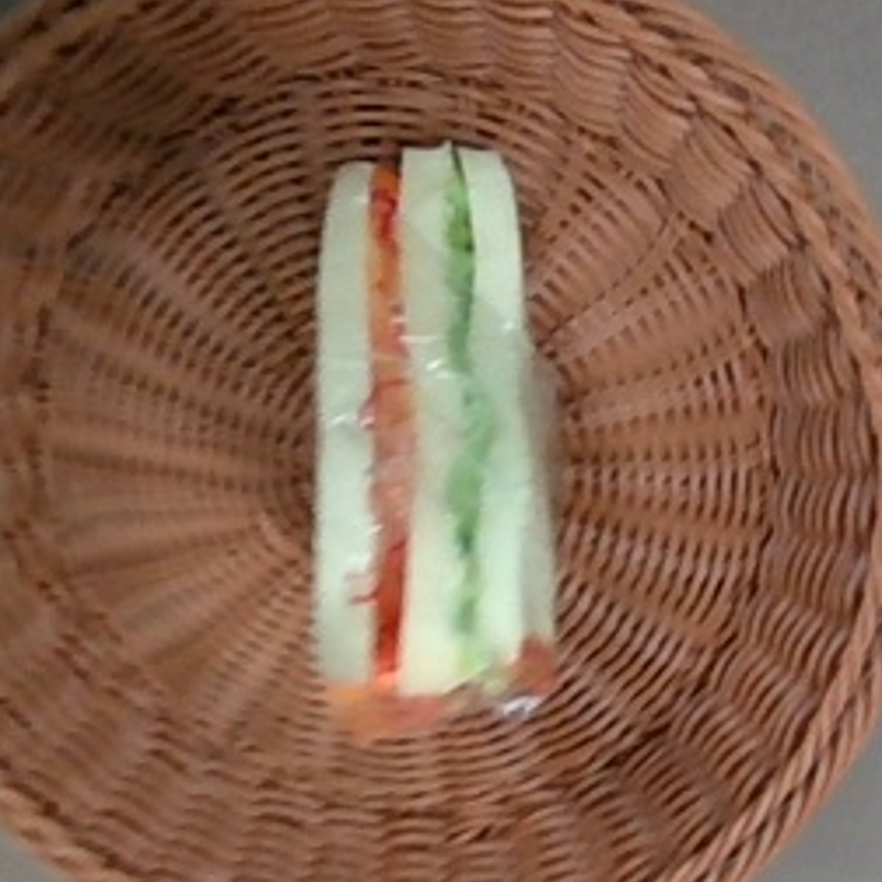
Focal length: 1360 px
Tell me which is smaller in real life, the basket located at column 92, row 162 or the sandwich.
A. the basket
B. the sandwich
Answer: B
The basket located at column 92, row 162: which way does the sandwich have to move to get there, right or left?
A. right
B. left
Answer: B
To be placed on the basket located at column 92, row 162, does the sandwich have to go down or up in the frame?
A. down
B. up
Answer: B
